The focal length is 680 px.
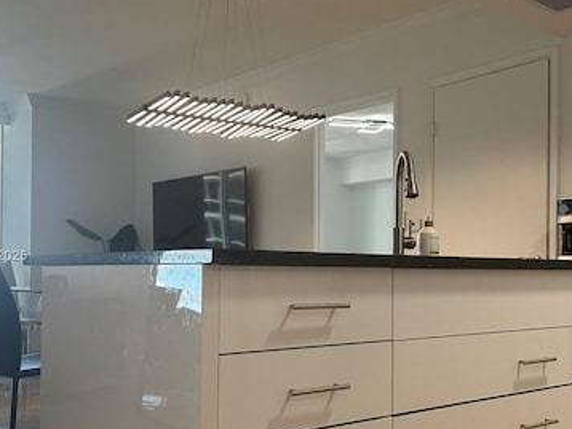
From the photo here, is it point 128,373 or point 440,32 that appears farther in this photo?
point 440,32

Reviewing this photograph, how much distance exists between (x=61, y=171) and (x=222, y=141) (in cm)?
207

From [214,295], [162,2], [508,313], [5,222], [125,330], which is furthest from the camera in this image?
[5,222]

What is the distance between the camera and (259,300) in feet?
4.43

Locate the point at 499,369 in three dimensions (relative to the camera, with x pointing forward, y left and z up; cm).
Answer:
(181, -58, -42)

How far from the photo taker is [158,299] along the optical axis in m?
1.42

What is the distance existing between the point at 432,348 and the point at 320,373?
362mm

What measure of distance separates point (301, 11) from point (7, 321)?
9.50 feet

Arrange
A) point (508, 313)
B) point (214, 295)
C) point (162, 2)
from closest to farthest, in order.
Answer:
1. point (214, 295)
2. point (508, 313)
3. point (162, 2)

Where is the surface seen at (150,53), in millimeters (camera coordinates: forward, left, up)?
(5767, 1092, 1309)

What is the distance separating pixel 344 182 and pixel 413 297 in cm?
979

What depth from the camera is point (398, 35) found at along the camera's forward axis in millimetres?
4919

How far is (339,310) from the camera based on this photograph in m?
1.48

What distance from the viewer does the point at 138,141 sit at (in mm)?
8179

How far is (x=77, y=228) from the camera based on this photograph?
7.54 m

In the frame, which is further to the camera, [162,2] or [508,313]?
[162,2]

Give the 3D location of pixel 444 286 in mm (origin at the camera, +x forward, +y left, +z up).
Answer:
(1695, -402, -182)

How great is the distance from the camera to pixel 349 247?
10888 millimetres

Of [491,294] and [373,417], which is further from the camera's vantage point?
[491,294]

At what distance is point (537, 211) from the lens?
157 inches

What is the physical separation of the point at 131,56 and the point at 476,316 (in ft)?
15.6

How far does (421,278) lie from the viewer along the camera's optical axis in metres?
1.64

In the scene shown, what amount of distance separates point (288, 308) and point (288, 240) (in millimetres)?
4416
